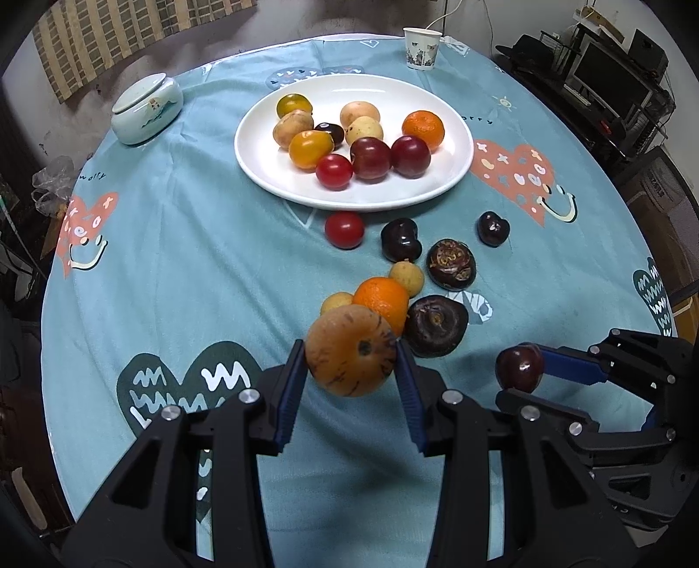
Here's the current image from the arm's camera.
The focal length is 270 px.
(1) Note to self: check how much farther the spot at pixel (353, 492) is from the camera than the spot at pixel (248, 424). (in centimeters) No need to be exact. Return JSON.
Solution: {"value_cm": 8}
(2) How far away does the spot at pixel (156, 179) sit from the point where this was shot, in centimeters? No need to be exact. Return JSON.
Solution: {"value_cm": 26}
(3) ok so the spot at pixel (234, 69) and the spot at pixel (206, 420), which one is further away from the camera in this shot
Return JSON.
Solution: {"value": "spot at pixel (234, 69)"}
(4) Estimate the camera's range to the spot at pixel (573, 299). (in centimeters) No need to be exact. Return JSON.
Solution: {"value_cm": 20}
